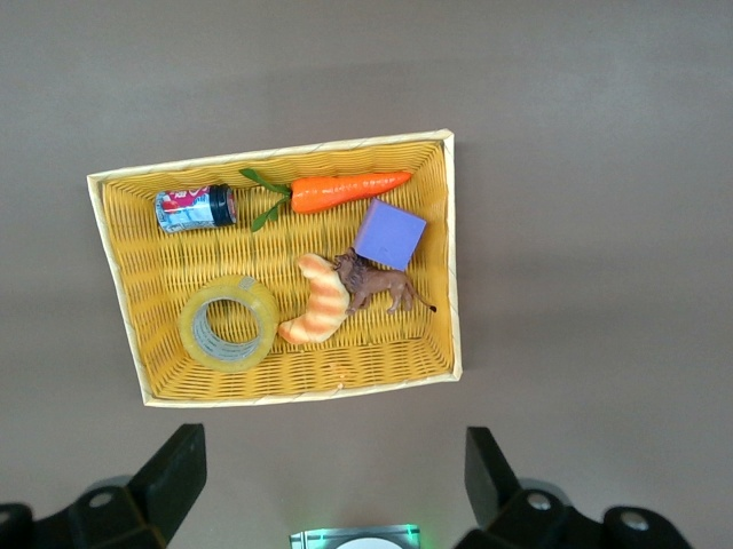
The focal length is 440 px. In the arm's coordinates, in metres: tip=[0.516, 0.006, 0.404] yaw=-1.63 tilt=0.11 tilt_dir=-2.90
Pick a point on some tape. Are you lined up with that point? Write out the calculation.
Tape: at (214, 353)
Spot straight below the gripper: (346, 258)
Offset right in the picture ≈ -0.164 m
Offset up in the picture ≈ -0.113 m
Picture right, in the arm's axes = (cos(yaw), sin(yaw)) = (cos(-1.63), sin(-1.63)) = (-0.059, -0.998)
Picture up, in the arm's axes = (-sin(yaw), cos(yaw)) = (0.998, -0.059)
Move = offset right * picture right + offset up * picture up = -0.164 * (-0.059, -0.998) + (-0.113) * (0.998, -0.059) = (-0.103, 0.170) m
Goal = tip + move = (0.516, 0.006) + (-0.103, 0.170) = (0.413, 0.176) m
Distance to move = sqrt((-0.103)^2 + 0.170^2) = 0.199 m
Lined up (within 0.02 m)? 0.199 >= 0.02, so no
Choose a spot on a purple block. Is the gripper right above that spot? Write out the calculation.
Purple block: at (387, 237)
Spot straight below the gripper: (346, 258)
Offset right in the picture ≈ 0.045 m
Offset up in the picture ≈ 0.029 m
Picture right, in the arm's axes = (cos(yaw), sin(yaw)) = (cos(-1.63), sin(-1.63)) = (-0.059, -0.998)
Picture up, in the arm's axes = (-sin(yaw), cos(yaw)) = (0.998, -0.059)
Move = offset right * picture right + offset up * picture up = 0.045 * (-0.059, -0.998) + 0.029 * (0.998, -0.059) = (0.026, -0.047) m
Goal = tip + move = (0.516, 0.006) + (0.026, -0.047) = (0.542, -0.041) m
Distance to move = sqrt(0.026^2 + (-0.047)^2) = 0.054 m
Lined up (within 0.02 m)? 0.054 >= 0.02, so no
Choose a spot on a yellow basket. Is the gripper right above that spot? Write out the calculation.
Yellow basket: at (380, 351)
Spot straight below the gripper: (346, 258)
Offset right in the picture ≈ 0.041 m
Offset up in the picture ≈ -0.127 m
Picture right, in the arm's axes = (cos(yaw), sin(yaw)) = (cos(-1.63), sin(-1.63)) = (-0.059, -0.998)
Picture up, in the arm's axes = (-sin(yaw), cos(yaw)) = (0.998, -0.059)
Move = offset right * picture right + offset up * picture up = 0.041 * (-0.059, -0.998) + (-0.127) * (0.998, -0.059) = (-0.129, -0.033) m
Goal = tip + move = (0.516, 0.006) + (-0.129, -0.033) = (0.387, -0.027) m
Distance to move = sqrt((-0.129)^2 + (-0.033)^2) = 0.133 m
Lined up (within 0.02 m)? 0.133 >= 0.02, so no
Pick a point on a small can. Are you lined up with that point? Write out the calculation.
Small can: at (207, 206)
Spot straight below the gripper: (346, 258)
Offset right in the picture ≈ -0.151 m
Offset up in the picture ≈ 0.065 m
Picture right, in the arm's axes = (cos(yaw), sin(yaw)) = (cos(-1.63), sin(-1.63)) = (-0.059, -0.998)
Picture up, in the arm's axes = (-sin(yaw), cos(yaw)) = (0.998, -0.059)
Move = offset right * picture right + offset up * picture up = -0.151 * (-0.059, -0.998) + 0.065 * (0.998, -0.059) = (0.074, 0.147) m
Goal = tip + move = (0.516, 0.006) + (0.074, 0.147) = (0.590, 0.153) m
Distance to move = sqrt(0.074^2 + 0.147^2) = 0.165 m
Lined up (within 0.02 m)? 0.165 >= 0.02, so no
